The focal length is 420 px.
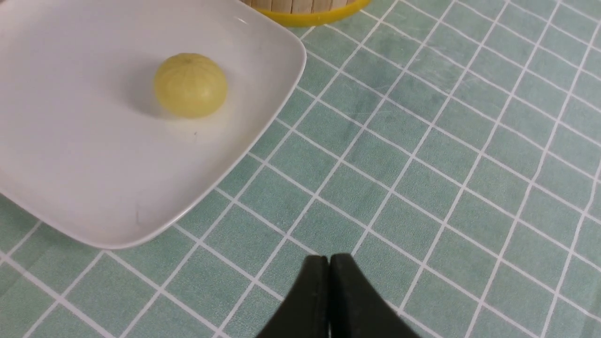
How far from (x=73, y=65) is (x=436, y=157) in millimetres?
316

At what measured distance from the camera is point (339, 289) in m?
0.09

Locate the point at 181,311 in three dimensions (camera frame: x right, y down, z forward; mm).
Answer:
(-86, 90, 287)

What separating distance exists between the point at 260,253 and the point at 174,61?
0.16m

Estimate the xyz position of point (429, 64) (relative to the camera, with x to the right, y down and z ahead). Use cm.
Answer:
(11.5, -10.8, 40.8)

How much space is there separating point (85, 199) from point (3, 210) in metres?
0.06

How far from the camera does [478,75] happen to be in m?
0.41

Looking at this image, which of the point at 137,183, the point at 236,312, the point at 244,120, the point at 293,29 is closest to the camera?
the point at 236,312

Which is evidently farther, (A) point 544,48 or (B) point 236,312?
(A) point 544,48

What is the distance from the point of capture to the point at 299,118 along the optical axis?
1.202ft

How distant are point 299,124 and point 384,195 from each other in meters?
0.09

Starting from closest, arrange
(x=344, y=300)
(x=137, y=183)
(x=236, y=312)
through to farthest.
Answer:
(x=344, y=300)
(x=236, y=312)
(x=137, y=183)

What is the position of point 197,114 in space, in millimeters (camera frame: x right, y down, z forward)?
(-85, -48, 327)

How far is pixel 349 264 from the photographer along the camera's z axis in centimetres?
10.8

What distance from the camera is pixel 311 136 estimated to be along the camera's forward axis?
35.9 centimetres

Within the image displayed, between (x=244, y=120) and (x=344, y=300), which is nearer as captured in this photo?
(x=344, y=300)

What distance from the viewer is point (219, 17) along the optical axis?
401mm

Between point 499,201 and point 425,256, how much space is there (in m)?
0.08

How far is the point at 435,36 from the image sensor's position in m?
0.43

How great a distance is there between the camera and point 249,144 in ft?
1.07

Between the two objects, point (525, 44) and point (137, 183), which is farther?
point (525, 44)

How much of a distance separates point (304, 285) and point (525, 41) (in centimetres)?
43.5

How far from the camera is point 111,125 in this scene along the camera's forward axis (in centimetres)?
33.9
